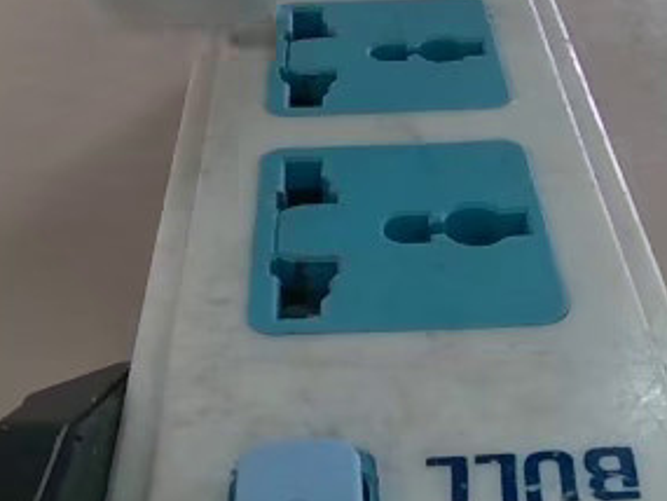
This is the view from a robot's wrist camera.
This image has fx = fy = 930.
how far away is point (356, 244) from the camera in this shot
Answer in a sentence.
Point (356, 244) appears at a camera distance of 102 mm.
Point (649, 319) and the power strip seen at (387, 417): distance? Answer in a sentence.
Measured point to point, point (649, 319) and the power strip seen at (387, 417) are 29 mm apart.
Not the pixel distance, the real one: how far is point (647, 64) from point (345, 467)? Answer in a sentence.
A string stretched from point (647, 64) to point (345, 467) would measure 142 mm.
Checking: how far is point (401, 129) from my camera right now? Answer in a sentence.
The scene depth at point (401, 129) is 119 mm.
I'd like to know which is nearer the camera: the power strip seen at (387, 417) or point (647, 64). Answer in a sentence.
Checking the power strip seen at (387, 417) against point (647, 64), the one with less depth is the power strip seen at (387, 417).
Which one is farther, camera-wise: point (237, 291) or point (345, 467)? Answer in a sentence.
As for point (237, 291) and point (345, 467), the farther away is point (237, 291).
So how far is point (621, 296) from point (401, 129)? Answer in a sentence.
Point (621, 296) and point (401, 129) sit about 37 mm from each other.
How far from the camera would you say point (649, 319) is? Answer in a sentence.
The distance between the lens and point (649, 319) is 92 mm.
